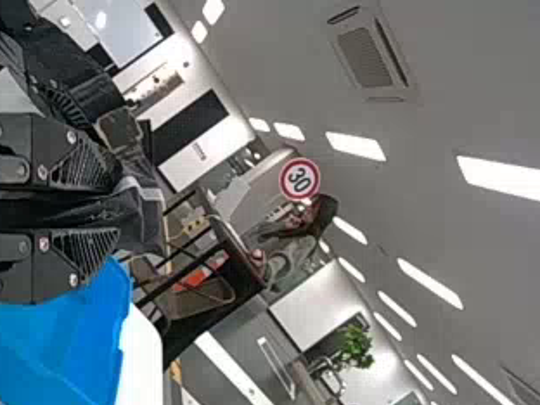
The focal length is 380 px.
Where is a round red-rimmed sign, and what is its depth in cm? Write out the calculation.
Location: (300, 179)
Opposite edges: (281, 183), (320, 173)
Span in the image = √((320 − 281)² + (183 − 173)²) = 40 px
Actual span ≈ 40.9 cm
Depth = focal length × actual span / span in the image = 380 × 40.9 / 40 = 388.6 cm
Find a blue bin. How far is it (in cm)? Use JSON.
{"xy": [23, 359], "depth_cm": 33.4}
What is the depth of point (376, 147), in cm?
384.6
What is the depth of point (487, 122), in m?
2.474
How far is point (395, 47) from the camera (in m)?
2.796
